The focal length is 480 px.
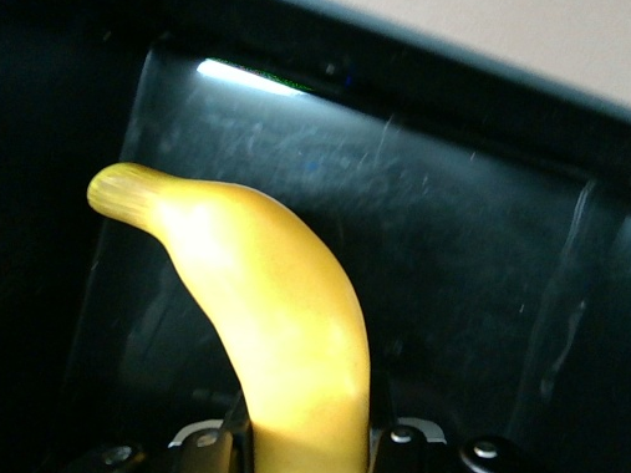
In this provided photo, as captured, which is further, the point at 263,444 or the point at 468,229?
the point at 468,229

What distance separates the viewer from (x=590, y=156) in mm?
184

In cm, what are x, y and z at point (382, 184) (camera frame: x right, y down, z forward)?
(3.2, -2.5, 22.6)

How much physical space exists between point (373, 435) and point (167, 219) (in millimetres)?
82

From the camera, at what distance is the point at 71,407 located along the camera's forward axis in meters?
0.250

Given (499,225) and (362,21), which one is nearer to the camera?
(362,21)

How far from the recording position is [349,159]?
224 mm

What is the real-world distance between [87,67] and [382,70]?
0.109 meters

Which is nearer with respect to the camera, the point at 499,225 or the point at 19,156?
the point at 19,156

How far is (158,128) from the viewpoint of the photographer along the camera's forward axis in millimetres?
223

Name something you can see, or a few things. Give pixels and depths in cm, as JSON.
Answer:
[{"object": "banana", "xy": [276, 325], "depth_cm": 13.2}]

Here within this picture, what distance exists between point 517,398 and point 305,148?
16.8 centimetres

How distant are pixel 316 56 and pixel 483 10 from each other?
0.313ft

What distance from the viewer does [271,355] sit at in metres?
0.132

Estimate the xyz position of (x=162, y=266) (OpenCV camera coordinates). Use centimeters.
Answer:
(-7.2, 1.4, 23.6)

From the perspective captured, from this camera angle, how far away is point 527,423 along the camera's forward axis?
0.818 ft

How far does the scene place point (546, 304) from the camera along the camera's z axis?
9.33 inches

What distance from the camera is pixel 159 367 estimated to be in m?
0.245
